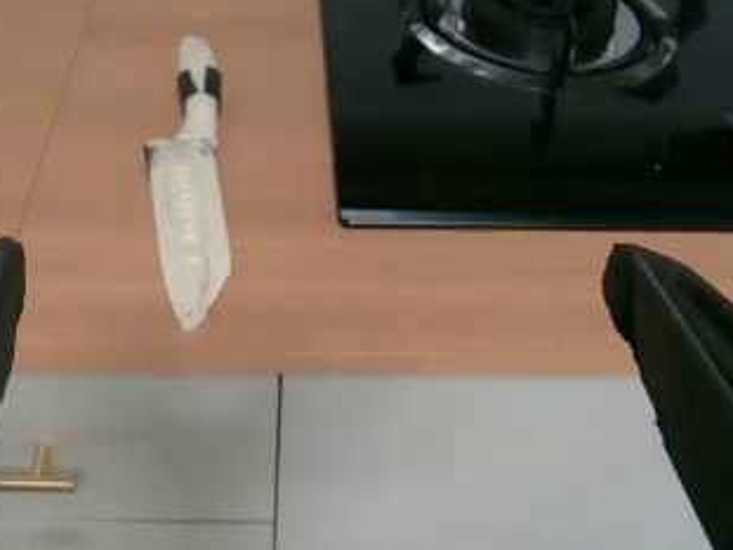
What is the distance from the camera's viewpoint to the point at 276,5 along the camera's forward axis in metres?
0.66

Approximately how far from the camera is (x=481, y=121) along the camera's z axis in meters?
0.58

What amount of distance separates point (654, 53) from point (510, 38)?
0.12 meters

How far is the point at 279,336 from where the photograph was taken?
1.438ft

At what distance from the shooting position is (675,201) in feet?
1.78

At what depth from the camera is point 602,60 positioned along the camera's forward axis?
0.65m

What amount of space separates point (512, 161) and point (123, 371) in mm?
303

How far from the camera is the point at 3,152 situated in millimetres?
499

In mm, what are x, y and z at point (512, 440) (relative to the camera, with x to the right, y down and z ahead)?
(96, 111, 533)

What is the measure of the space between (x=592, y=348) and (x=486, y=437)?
0.347 feet

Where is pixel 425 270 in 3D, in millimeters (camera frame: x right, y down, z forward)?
(34, -3, 480)

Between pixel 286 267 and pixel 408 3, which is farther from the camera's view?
pixel 408 3

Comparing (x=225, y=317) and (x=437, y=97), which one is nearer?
(x=225, y=317)

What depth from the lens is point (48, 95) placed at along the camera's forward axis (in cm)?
54.5

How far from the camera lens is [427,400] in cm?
48.4

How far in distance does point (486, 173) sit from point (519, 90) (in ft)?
0.34

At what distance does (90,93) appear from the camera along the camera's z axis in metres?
0.55

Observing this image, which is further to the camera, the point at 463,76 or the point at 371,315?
the point at 463,76

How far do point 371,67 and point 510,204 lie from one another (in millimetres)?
168

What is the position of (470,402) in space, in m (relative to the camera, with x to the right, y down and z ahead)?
(0.062, 0.079, 0.487)

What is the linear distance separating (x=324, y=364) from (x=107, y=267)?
5.58 inches
